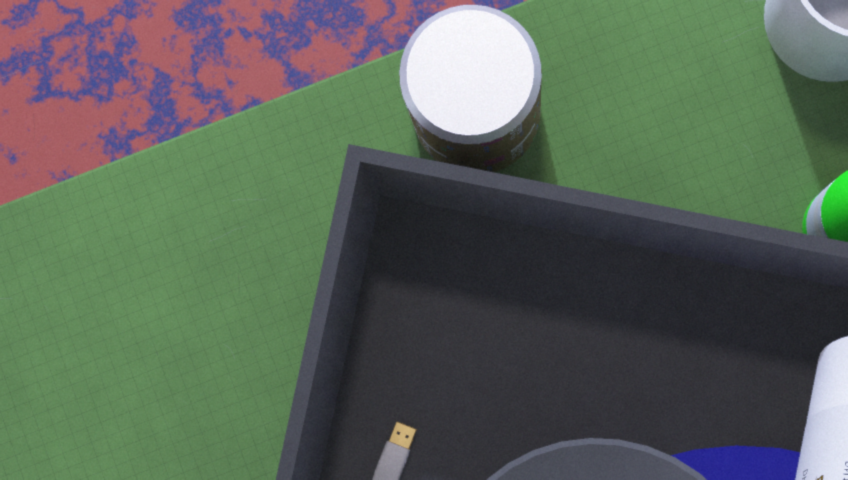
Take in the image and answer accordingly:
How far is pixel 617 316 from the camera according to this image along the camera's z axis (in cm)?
96.2

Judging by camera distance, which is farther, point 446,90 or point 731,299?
point 731,299

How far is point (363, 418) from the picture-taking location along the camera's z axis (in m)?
0.964

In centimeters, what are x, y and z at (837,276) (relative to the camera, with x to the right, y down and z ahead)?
(22.4, 2.0, 91.6)

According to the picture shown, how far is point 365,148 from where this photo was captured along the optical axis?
86.3 centimetres

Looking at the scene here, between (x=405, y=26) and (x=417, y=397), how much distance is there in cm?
98.7

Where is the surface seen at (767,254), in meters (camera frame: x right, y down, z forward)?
(0.181, 0.008, 0.888)

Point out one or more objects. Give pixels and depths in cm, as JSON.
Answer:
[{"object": "plug", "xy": [395, 453], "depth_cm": 95.2}]

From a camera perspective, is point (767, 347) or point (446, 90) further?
point (767, 347)

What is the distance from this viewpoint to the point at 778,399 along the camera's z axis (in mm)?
950

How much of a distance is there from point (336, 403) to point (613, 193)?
0.200 metres

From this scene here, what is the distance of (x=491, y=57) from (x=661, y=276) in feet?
0.577

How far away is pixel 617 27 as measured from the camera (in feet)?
3.234

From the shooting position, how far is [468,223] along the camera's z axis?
0.974 metres

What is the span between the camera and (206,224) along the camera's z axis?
987 mm

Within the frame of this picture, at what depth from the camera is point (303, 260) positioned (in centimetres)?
98.1

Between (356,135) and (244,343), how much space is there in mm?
138
